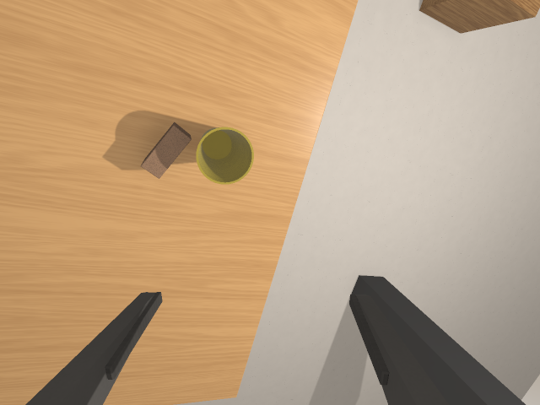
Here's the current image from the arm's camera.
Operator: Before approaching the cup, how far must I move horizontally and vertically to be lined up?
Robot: 8.1 cm to the left; 1.8 cm up
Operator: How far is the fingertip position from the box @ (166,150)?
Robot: 33.0 cm
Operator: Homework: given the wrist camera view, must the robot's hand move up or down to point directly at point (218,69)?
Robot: up
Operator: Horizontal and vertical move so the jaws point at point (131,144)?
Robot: 22.2 cm to the left; 4.1 cm up
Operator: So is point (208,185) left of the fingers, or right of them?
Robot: left
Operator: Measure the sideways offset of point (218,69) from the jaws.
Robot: 8.3 cm to the left
